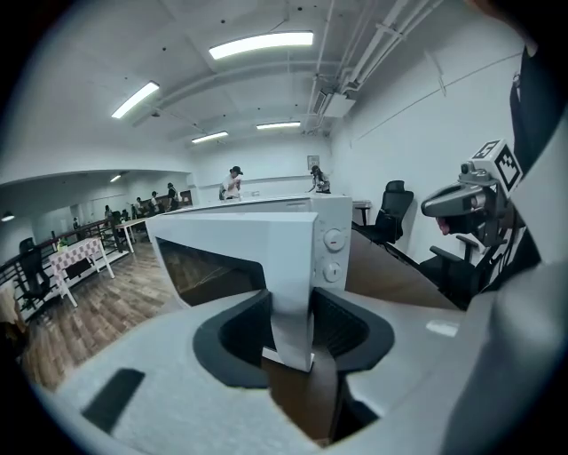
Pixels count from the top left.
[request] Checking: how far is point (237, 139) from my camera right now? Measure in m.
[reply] approximately 4.43 m
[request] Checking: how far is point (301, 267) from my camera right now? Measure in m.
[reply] approximately 0.09 m
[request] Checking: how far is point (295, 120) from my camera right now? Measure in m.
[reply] approximately 3.70 m
